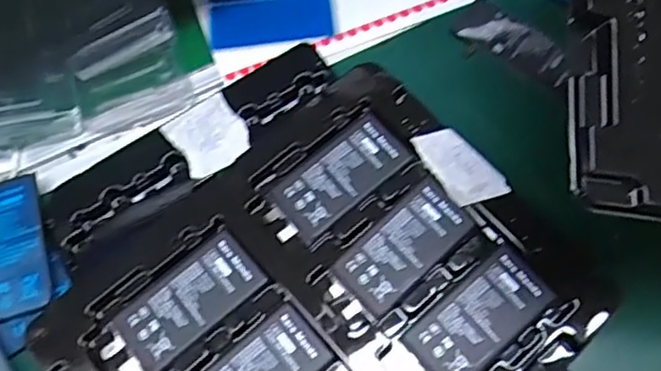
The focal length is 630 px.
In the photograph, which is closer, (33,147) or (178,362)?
(178,362)

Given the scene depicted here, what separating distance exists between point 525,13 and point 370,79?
0.416 feet

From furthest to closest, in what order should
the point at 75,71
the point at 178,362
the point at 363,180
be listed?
the point at 75,71
the point at 363,180
the point at 178,362

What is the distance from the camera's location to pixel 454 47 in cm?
45.1

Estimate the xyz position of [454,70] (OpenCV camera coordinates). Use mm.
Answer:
(88, -81, 445)

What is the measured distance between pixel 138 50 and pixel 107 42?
0.070 ft

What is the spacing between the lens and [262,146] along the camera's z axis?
1.327 ft

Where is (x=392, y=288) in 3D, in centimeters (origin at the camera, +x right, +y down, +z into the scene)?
(3.6, 6.0, 36.5)

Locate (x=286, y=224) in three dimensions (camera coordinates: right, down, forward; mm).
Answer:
(-27, 23, 383)

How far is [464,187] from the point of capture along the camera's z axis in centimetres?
38.2

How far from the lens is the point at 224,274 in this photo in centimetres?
37.1

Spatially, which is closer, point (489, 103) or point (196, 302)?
point (196, 302)

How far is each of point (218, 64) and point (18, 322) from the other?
0.213 m

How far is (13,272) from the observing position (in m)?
0.385

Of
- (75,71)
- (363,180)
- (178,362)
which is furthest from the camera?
(75,71)

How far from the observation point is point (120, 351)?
359mm

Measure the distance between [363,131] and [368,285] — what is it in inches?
3.88

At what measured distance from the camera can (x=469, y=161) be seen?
1.271 ft

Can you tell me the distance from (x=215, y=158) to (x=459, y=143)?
0.155 metres

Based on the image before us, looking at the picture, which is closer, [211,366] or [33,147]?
[211,366]

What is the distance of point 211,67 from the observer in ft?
1.485

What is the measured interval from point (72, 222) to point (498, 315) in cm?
26.4

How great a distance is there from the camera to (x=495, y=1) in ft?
1.497
